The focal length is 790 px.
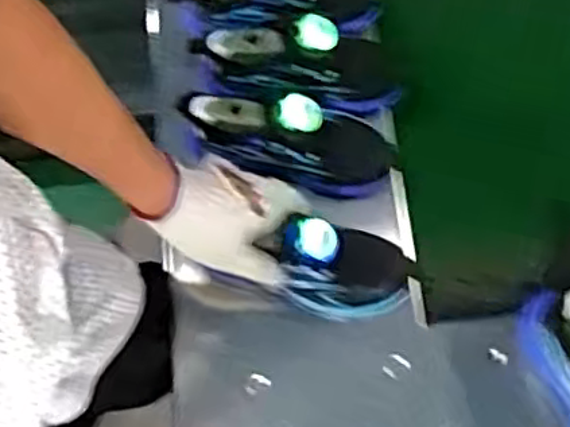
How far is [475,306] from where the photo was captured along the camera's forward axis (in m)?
0.773

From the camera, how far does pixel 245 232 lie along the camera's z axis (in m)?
0.651

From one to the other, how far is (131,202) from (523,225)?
465 mm

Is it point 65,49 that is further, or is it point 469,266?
point 469,266

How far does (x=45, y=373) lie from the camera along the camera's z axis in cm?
50.4

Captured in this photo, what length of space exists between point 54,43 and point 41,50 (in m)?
0.013

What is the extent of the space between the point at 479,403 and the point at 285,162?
0.943ft

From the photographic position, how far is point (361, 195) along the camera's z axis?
766 mm

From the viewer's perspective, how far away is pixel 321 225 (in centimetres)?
67.3

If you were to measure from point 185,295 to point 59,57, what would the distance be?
442mm

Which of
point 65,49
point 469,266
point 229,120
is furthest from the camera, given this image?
point 469,266

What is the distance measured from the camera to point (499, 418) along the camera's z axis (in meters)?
0.734

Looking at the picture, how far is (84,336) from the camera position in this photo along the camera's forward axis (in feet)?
1.785

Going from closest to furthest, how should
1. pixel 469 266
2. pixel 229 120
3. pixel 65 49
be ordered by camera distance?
pixel 65 49
pixel 229 120
pixel 469 266

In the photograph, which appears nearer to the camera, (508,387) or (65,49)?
(65,49)

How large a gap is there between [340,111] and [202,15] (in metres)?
0.169

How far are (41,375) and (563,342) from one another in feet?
1.388

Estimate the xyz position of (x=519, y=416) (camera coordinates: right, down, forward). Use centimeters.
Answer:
(21.6, 18.6, 73.2)

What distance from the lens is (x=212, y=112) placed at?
0.718m

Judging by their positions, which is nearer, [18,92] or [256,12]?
[18,92]

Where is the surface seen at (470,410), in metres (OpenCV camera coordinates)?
(0.173, 0.181, 0.738)

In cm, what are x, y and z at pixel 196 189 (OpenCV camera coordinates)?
(-7.0, -2.0, 62.6)

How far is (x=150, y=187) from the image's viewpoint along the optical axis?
59.4cm
